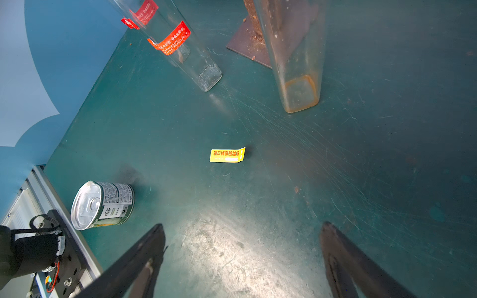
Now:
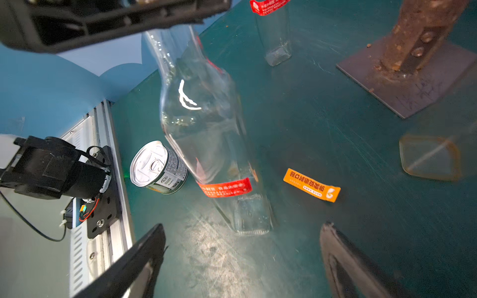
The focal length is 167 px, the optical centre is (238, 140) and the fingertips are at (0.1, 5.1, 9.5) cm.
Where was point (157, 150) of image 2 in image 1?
[91, 190]
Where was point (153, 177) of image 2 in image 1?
[94, 215]
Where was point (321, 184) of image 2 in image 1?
[236, 150]
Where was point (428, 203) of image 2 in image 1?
[306, 128]
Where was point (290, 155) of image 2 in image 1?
[210, 138]
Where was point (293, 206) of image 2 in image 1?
[222, 178]
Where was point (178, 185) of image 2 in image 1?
[128, 209]
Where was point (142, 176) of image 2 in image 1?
[86, 219]
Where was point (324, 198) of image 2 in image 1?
[240, 160]
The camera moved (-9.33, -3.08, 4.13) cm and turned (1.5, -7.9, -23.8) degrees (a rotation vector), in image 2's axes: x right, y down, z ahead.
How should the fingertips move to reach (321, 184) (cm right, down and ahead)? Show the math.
In image 1: (236, 150)
Lens distortion: small
With the camera's turn undone = (236, 150) rotated by (-1.5, 7.9, 23.8) degrees = (254, 157)
Parallax in x = 254 - 321 = -67 px
Pixels from centre = 254 - 238 = 16 px
Depth = (focal length * move right - pixels from centre * move ahead) / parallax = (167 * (-9.33) - 16 * 4.13) / (-67) = (-1558.11 - 66.08) / (-67) = -1624.19 / (-67) = 24.2 cm
Right of the camera: about 12.0 cm
Down from the camera: about 5.9 cm
From the fingertips = (right, down, depth) - fingertips = (12.0, 5.9, 24.2) - (0.1, 5.1, 9.5) = (11.9, 0.8, 14.7) cm
Between the fingers? no
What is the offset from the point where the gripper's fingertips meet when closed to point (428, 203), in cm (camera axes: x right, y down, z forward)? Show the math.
In image 1: (306, 128)
Lens distortion: small
With the camera's turn undone = (306, 128) rotated by (-1.5, 7.9, 23.8) degrees = (332, 167)
Parallax in x = 332 - 428 = -96 px
Pixels from centre = 332 - 238 = 94 px
Depth = (focal length * move right - pixels from centre * move ahead) / parallax = (167 * (-9.33) - 94 * 4.13) / (-96) = (-1558.11 - 388.22) / (-96) = -1946.33 / (-96) = 20.3 cm
Right of the camera: about 23.1 cm
Down from the camera: about 7.1 cm
From the fingertips = (right, down, depth) - fingertips = (23.1, 7.1, 20.3) - (0.1, 5.1, 9.5) = (23.0, 2.0, 10.8) cm
Between the fingers? no
